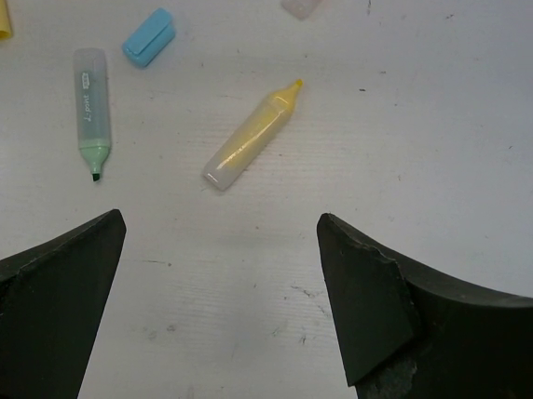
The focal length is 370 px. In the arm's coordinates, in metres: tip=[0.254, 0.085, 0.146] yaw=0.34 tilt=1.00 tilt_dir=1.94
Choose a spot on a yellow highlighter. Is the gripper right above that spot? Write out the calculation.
Yellow highlighter: pixel (252, 137)
Going straight down, the gripper lands at: (235, 221)
Offset right in the picture: about 0.013 m
Offset up in the picture: about 0.062 m
Picture right, in the arm's axes = (cos(yaw), sin(yaw)) = (cos(0.34), sin(0.34)) = (0.943, 0.333)
Picture up, in the arm's axes = (-sin(yaw), cos(yaw)) = (-0.333, 0.943)
Move = offset right * picture right + offset up * picture up = 0.013 * (0.943, 0.333) + 0.062 * (-0.333, 0.943) = (-0.008, 0.063) m
Goal = tip + move = (0.254, 0.085) + (-0.008, 0.063) = (0.246, 0.148) m
Length of the move = sqrt((-0.008)^2 + 0.063^2) = 0.064 m
Lined up (within 0.02 m)? 0.064 >= 0.02, so no
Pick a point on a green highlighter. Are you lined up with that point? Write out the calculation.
Green highlighter: pixel (91, 111)
Going straight down, the gripper lands at: (235, 221)
Offset right in the picture: about -0.109 m
Offset up in the picture: about 0.083 m
Picture right, in the arm's axes = (cos(yaw), sin(yaw)) = (cos(0.34), sin(0.34)) = (0.943, 0.333)
Picture up, in the arm's axes = (-sin(yaw), cos(yaw)) = (-0.333, 0.943)
Move = offset right * picture right + offset up * picture up = -0.109 * (0.943, 0.333) + 0.083 * (-0.333, 0.943) = (-0.130, 0.042) m
Goal = tip + move = (0.254, 0.085) + (-0.130, 0.042) = (0.124, 0.127) m
Length of the move = sqrt((-0.130)^2 + 0.042^2) = 0.137 m
Lined up (within 0.02 m)? 0.137 >= 0.02, so no
